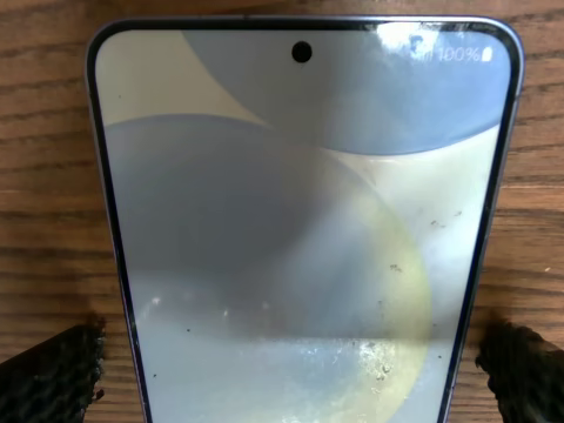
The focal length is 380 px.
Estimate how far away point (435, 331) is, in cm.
9.2
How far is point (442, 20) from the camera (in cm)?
6.9
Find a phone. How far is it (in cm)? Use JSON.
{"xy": [303, 133], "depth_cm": 7.8}
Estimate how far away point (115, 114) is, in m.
0.076
